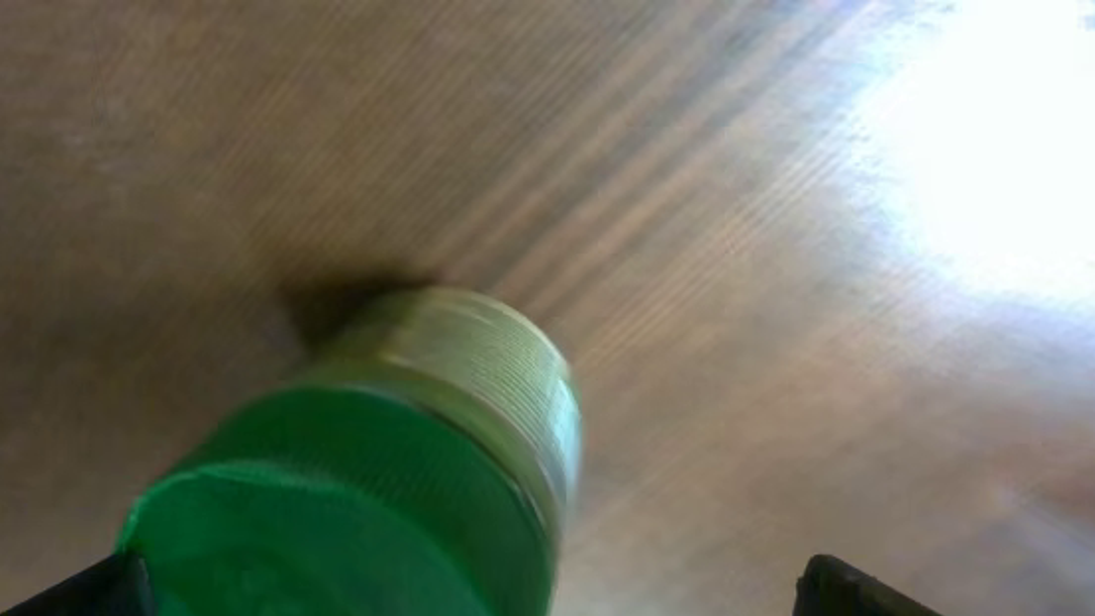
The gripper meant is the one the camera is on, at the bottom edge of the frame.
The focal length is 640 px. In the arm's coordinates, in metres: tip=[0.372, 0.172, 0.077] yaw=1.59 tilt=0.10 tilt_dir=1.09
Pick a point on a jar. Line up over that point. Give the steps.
Jar: pixel (357, 519)
Where the gripper would land: (464, 590)
Error right in the image ~ -0.015 m
Error up in the image ~ 0.013 m
Image right, in the arm's axes = (cos(yaw), sin(yaw)) = (cos(1.59), sin(1.59)) = (-0.019, 1.000)
Image up, in the arm's axes = (-sin(yaw), cos(yaw)) = (-1.000, -0.019)
Move = error right * image right + error up * image up = -0.015 * (-0.019, 1.000) + 0.013 * (-1.000, -0.019) = (-0.013, -0.015) m
Target = tip + move = (0.372, 0.172) + (-0.013, -0.015) = (0.359, 0.157) m
Length of the move = sqrt((-0.013)**2 + (-0.015)**2) = 0.01985 m
Lined up already (within 0.02 m)? 0.01985 < 0.02, so yes
